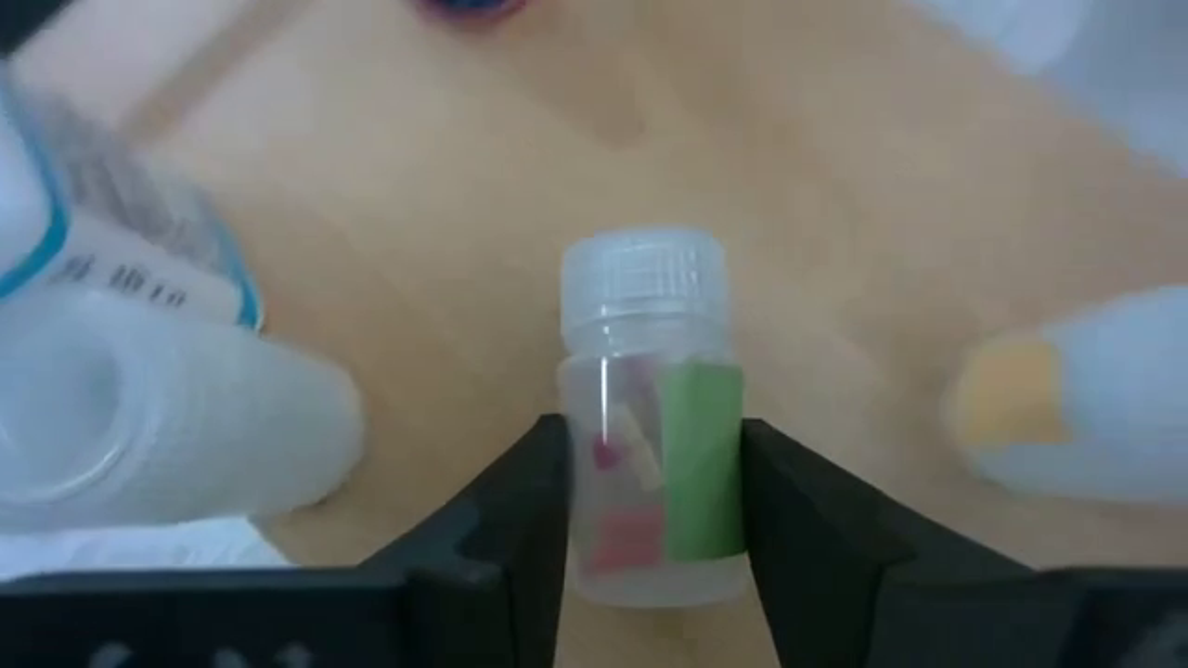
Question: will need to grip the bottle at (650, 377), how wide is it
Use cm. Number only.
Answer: 2.9

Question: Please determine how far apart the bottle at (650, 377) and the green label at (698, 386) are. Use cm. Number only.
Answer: 0.8

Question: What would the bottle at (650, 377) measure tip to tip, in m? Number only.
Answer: 0.064

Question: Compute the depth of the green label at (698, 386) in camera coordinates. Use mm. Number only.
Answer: 100

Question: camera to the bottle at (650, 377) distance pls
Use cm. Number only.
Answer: 10.0

